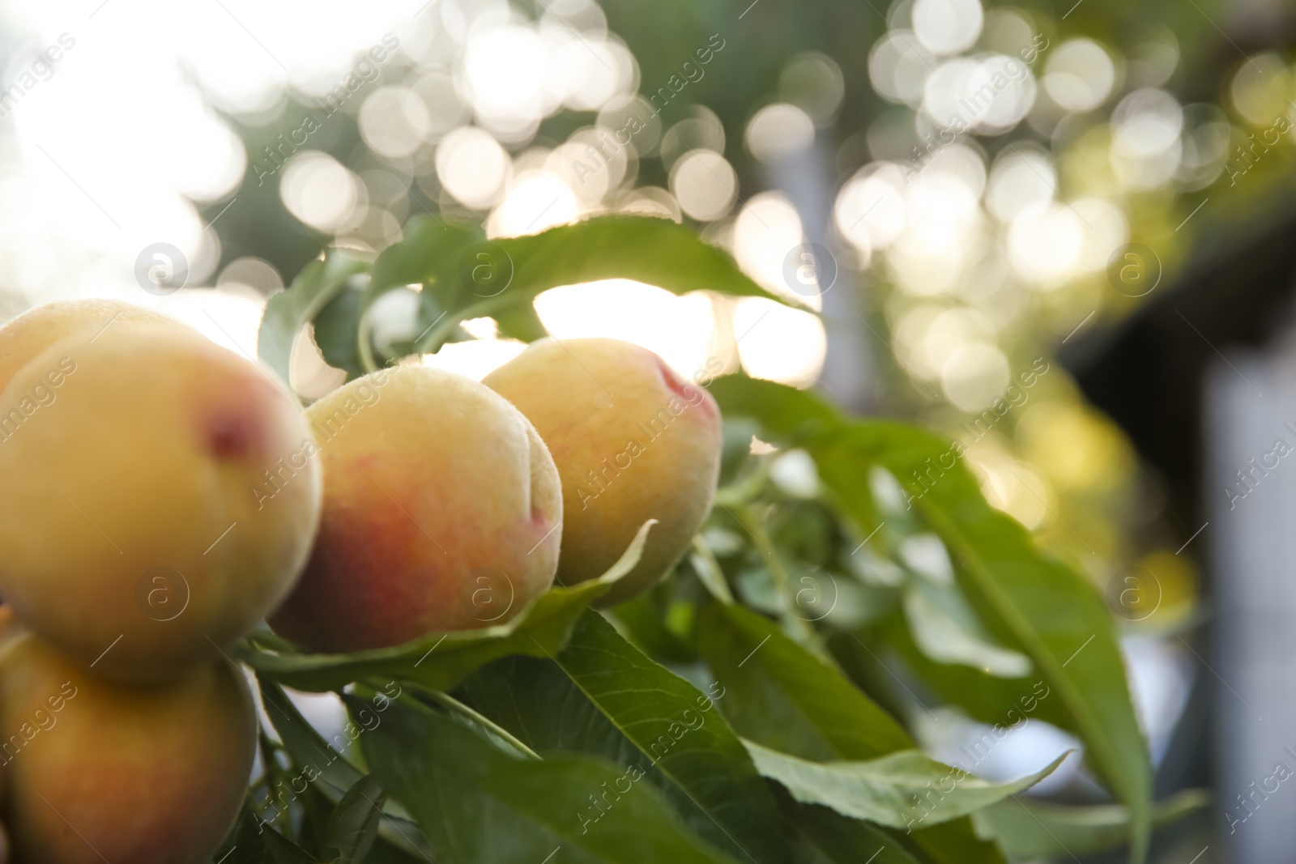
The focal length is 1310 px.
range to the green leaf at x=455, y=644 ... 27.5cm
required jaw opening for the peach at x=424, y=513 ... 6.9cm
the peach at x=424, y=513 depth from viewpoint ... 30.1cm
